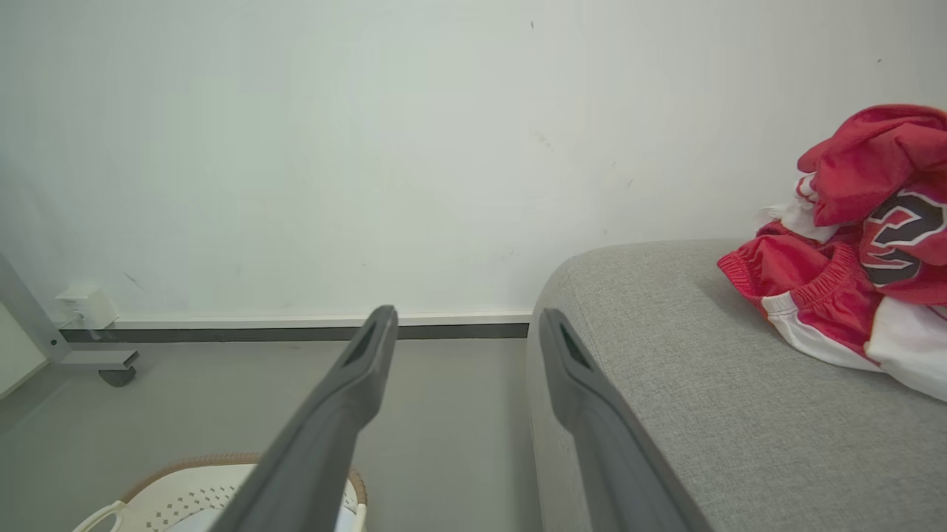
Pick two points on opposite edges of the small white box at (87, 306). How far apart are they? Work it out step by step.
Real size ≈ 11.4 cm
Opposite edges: (75, 285), (100, 329)
Size in the image = √((100 - 75)² + (329 - 285)²) = 51 px
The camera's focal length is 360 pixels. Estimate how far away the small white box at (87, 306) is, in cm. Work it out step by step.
Depth = focal length × real size / size in the image = 360 × 11.4 / 51 = 80.5 cm
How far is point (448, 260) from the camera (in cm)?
73.8
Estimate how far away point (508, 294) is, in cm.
77.5
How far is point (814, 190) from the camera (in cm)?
26.6
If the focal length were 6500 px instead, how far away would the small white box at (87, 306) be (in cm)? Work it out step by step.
Depth = focal length × real size / size in the image = 6500 × 11.4 / 51 = 1452.9 cm
